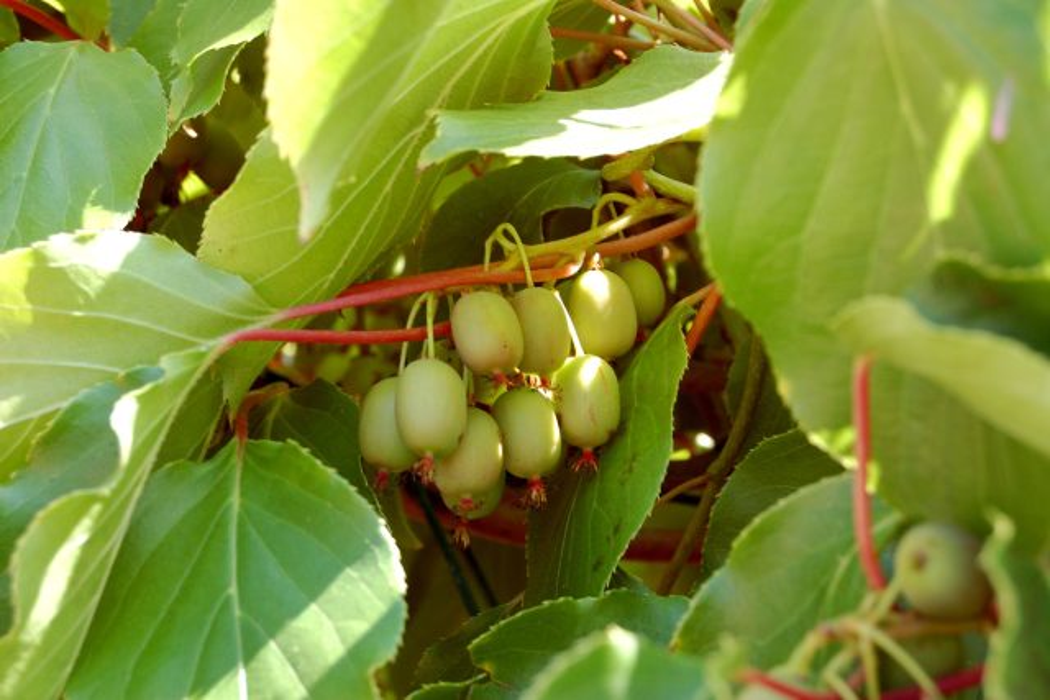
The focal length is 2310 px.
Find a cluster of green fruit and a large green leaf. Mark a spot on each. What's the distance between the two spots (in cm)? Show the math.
Cluster of green fruit: at (520, 381), depth ≈ 60.7 cm
Large green leaf: at (594, 112), depth ≈ 58.3 cm
Difference in the image plane ≈ 7.1 cm
Depth difference = 60.7 - 58.3 = 2.4 cm
Straight-line distance = sqrt(difference in the image plane^2 + depth difference^2) = sqrt(7.1^2 + 2.4^2) = 7.5 cm
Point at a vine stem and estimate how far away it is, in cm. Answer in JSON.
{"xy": [719, 471], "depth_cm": 66.1}
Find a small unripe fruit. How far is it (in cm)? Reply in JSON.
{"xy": [471, 461], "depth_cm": 59.1}
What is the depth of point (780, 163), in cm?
48.8
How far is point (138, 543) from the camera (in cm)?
56.4
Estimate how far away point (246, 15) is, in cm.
62.8
